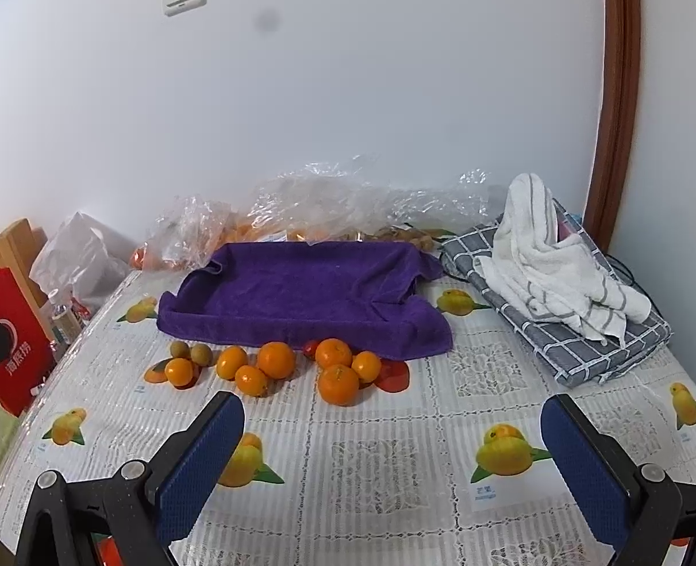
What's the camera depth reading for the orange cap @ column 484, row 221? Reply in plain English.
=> There isn't an orange cap in this view.
Do you see a white towel anywhere?
=> yes
what is distance of pixel column 606, row 215 to the camera
Reply in plain English.
=> The depth is 56.9 cm.
Point to a purple towel, then give the depth in cm.
=> column 300, row 299, 49.3 cm
Is the folded grey checked cloth less than 70 cm away from where the picture was taken?
=> yes
